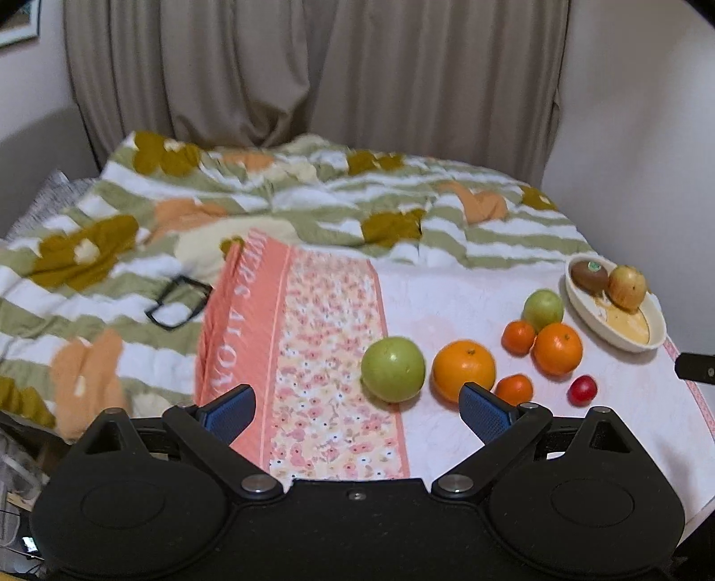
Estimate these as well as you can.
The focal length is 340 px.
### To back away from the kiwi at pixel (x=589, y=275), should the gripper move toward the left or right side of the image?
left

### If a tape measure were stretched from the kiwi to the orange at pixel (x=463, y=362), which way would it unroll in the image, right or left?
left

